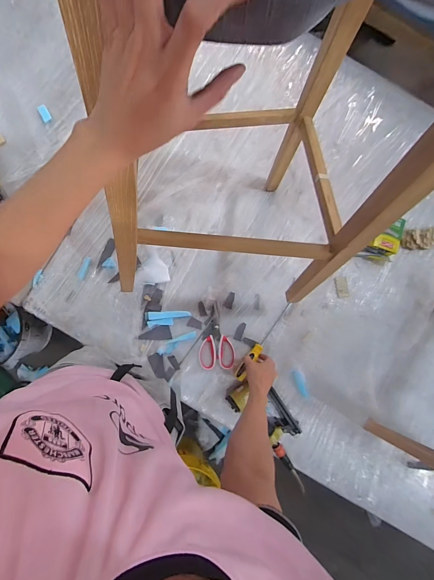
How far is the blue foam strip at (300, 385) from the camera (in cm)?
86.4
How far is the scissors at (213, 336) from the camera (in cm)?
83.6
